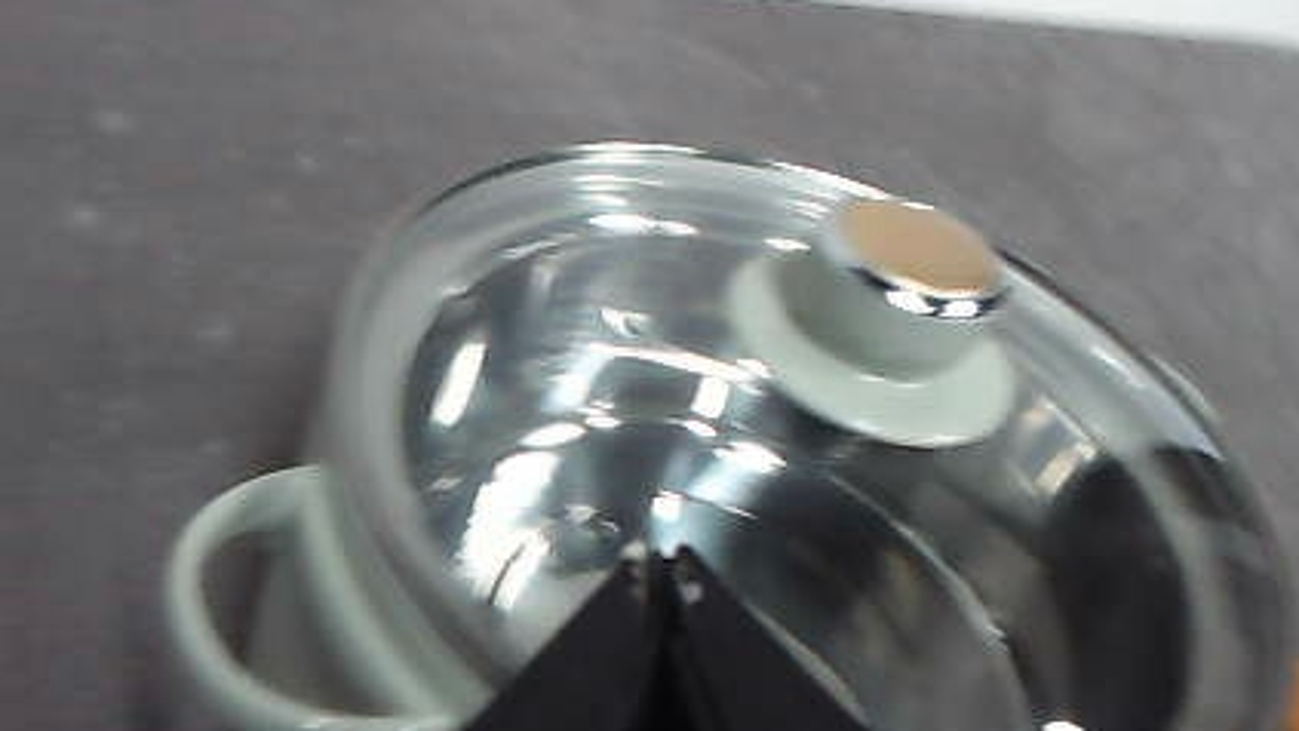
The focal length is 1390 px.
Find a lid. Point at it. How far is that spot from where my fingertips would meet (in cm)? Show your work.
Where the fingertips would meet: at (660, 593), depth ≈ 13.3 cm
Lid: at (772, 370), depth ≈ 30.5 cm
Ahead = object depth − fingertip depth = 30.5 − 13.3 = 17.2 cm
Right of the fingertips ≈ 2.4 cm
Down from the fingertips ≈ -1.4 cm
Total distance = √(ahead² + right² + down²) = √(17.2² + 2.4² + (-1.4)²) = 17.4 cm
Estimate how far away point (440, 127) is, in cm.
66.4
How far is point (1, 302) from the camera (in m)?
0.485
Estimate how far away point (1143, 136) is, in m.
0.921
